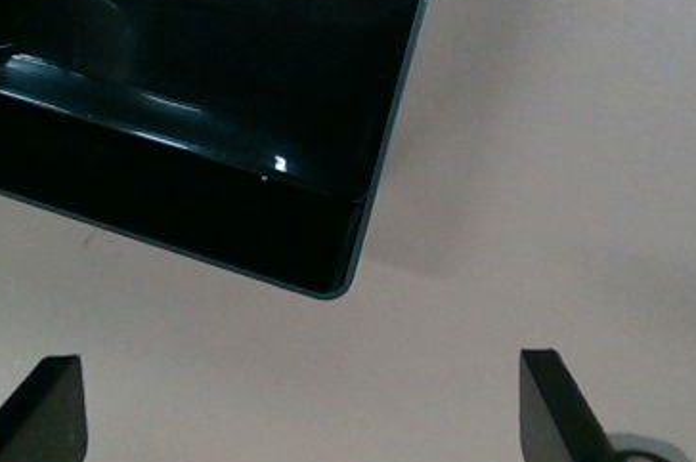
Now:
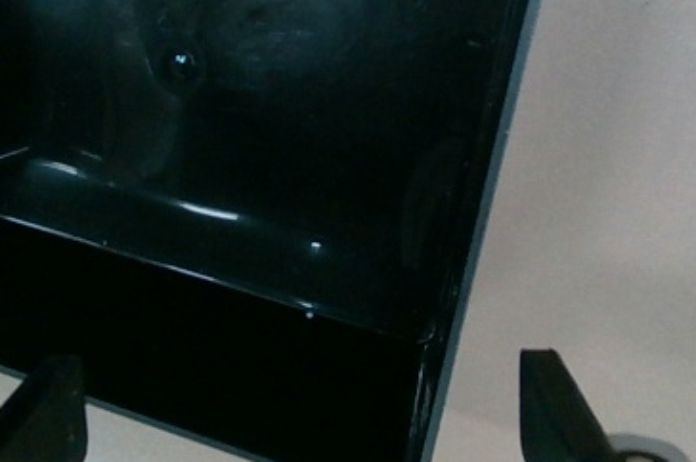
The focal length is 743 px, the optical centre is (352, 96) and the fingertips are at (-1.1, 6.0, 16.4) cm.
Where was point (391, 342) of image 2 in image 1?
[331, 200]
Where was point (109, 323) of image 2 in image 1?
[95, 171]
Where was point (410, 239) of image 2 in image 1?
[348, 118]
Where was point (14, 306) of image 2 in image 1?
[14, 154]
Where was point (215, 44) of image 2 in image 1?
out of view
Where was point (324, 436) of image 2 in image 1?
[273, 253]
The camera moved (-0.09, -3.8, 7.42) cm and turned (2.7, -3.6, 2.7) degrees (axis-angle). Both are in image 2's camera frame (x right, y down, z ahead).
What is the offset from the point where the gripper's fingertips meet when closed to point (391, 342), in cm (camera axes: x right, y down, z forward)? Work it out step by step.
Same point in image 1: (331, 200)
Lens distortion: small
With the camera's turn undone = (331, 200) rotated by (-2.7, 3.6, -2.7) degrees = (384, 236)
Parallax in y = 236 - 342 = -106 px
Pixels from centre = 236 - 96 = 140 px
Depth = (focal length × move down - pixels from centre × move ahead) / parallax = (743 × (-3.8) - 140 × 7.42) / (-106) = (-2823.4 - 1038.8) / (-106) = -3862.2 / (-106) = 36.4 cm
Right of the camera = (x - centre x) × depth / focal length = (391 - 352) × 36.4 / 743 = 1.9 cm
Down from the camera = (y - centre y) × depth / focal length = (342 - 96) × 36.4 / 743 = 12.1 cm
Offset = (right, down, depth) - fingertips = (1.9, 12.1, 36.4) - (-1.1, 6.0, 16.4) = (3.0, 6.1, 20.0) cm
Would closing now pinch that exact spot? no
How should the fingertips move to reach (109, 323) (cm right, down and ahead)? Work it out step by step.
Same point in image 1: (95, 171)
Lens distortion: small
With the camera's turn undone = (95, 171) rotated by (-2.7, 3.6, -2.7) degrees = (149, 216)
Parallax in y = 216 - 323 = -107 px
Pixels from centre = 216 - 96 = 120 px
Depth = (focal length × move down - pixels from centre × move ahead) / parallax = (743 × (-3.8) - 120 × 7.42) / (-107) = (-2823.4 - 890.4) / (-107) = -3713.8 / (-107) = 34.7 cm
Right of the camera = (x - centre x) × depth / focal length = (109 - 352) × 34.7 / 743 = -11.3 cm
Down from the camera = (y - centre y) × depth / focal length = (323 - 96) × 34.7 / 743 = 10.6 cm
Offset = (right, down, depth) - fingertips = (-11.3, 10.6, 34.7) - (-1.1, 6.0, 16.4) = (-10.2, 4.6, 18.3) cm
Would closing now pinch that exact spot? no
